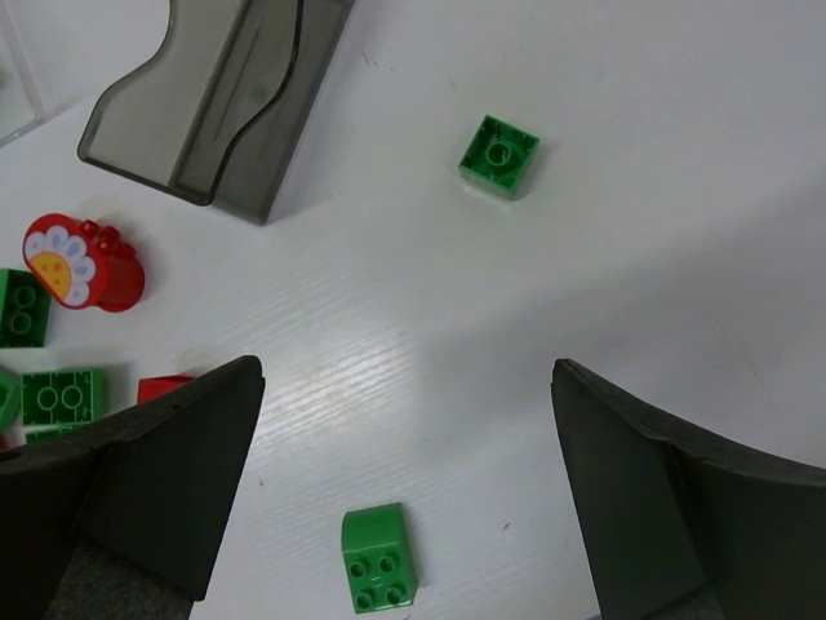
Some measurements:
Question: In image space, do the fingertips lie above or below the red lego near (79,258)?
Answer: below

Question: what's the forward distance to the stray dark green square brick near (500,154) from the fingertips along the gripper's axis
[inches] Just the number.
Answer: 6.2

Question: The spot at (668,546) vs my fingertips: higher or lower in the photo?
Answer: lower

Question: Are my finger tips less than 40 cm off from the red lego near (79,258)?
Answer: yes

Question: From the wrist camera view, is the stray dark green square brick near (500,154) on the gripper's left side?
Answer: no

